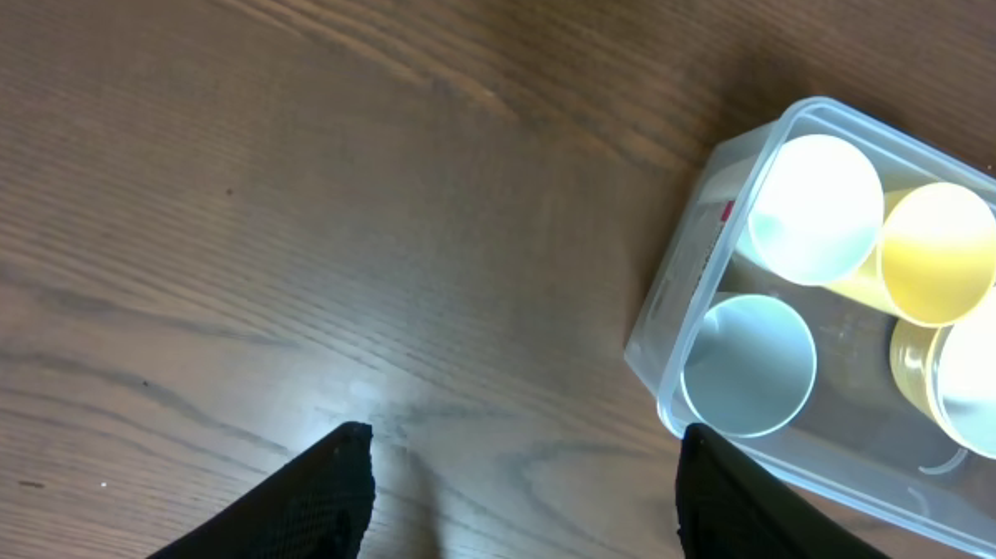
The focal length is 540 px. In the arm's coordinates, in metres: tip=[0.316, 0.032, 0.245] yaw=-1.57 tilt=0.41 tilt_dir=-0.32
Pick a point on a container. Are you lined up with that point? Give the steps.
Container: pixel (862, 450)
Where the gripper would land: (460, 285)
Offset right in the image ≈ 0.297 m
Offset up in the image ≈ -0.123 m
Image right, in the arm's axes = (cos(yaw), sin(yaw)) = (cos(-1.57), sin(-1.57)) = (0.001, -1.000)
Image up, in the arm's axes = (-sin(yaw), cos(yaw)) = (1.000, 0.001)
Move = offset right · image right + offset up · image up = 0.297 · (0.001, -1.000) + (-0.123) · (1.000, 0.001) = (-0.123, -0.297) m
Goal = tip + move = (0.316, 0.032) + (-0.123, -0.297) = (0.193, -0.265) m
Distance to move = √((-0.123)² + (-0.297)²) = 0.321 m
Lined up (within 0.02 m)? 0.321 ≥ 0.02, so no
